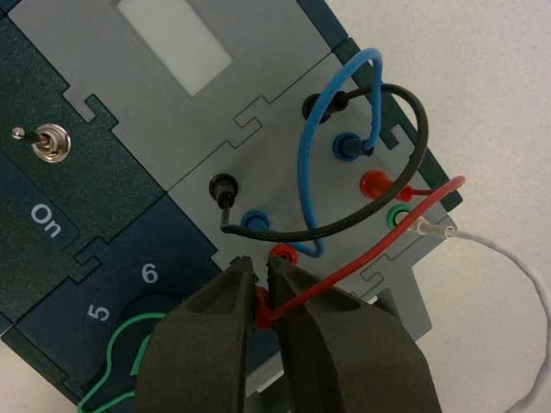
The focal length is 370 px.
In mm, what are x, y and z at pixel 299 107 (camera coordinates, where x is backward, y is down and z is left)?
(-169, -45, -10)

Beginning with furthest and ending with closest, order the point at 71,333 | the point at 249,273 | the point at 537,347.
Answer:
the point at 537,347 → the point at 71,333 → the point at 249,273

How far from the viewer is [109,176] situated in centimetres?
15.9

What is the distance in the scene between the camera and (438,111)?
0.902 ft

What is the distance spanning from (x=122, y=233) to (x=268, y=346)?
94 mm

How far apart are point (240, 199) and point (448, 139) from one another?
184 mm

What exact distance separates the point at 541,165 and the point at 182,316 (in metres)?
0.313

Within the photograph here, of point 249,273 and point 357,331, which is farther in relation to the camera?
point 249,273

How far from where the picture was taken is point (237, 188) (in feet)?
0.550

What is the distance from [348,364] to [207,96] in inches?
5.03

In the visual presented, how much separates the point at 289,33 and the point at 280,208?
0.079 m

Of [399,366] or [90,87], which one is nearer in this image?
[399,366]

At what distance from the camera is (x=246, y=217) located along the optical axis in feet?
0.564

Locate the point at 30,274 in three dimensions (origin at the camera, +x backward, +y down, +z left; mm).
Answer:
(-161, 32, 116)

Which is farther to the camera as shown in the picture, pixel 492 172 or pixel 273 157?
pixel 492 172

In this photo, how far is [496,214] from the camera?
0.300 m

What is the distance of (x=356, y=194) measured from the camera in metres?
0.182

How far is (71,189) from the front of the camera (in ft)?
0.516

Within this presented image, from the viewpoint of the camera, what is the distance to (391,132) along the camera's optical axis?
0.178m

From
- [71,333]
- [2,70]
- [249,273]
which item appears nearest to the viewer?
[249,273]

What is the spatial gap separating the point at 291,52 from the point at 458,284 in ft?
0.780

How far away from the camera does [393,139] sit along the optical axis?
17.9 centimetres

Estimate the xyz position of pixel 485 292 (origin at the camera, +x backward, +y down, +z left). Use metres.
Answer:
(-0.312, 0.070, -0.169)
